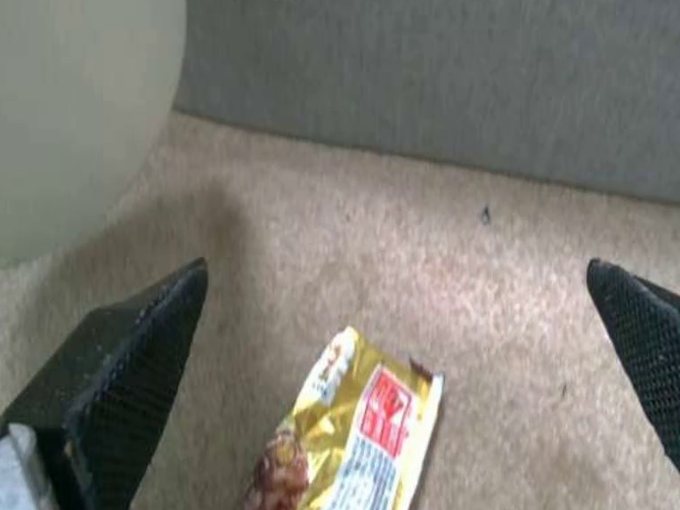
- What's the range from the camera to the gold snack wrapper at (343, 450) in centimetres? Roughly is fine. Digits only.
= 23
- depth check: pixel (486, 500) beyond pixel (257, 260)? Return a boolean.
= false
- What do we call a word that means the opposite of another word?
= A word with the opposite meaning is called an antonym.
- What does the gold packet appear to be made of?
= It seems to be made of thin, shiny plastic or foil.
- Can you tell how far pixel (605, 456) is from the camera in centimetres? Roughly is fine. Digits only.
= 25
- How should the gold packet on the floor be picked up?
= Pinch it gently across its sides.
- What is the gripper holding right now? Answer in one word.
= Nothing
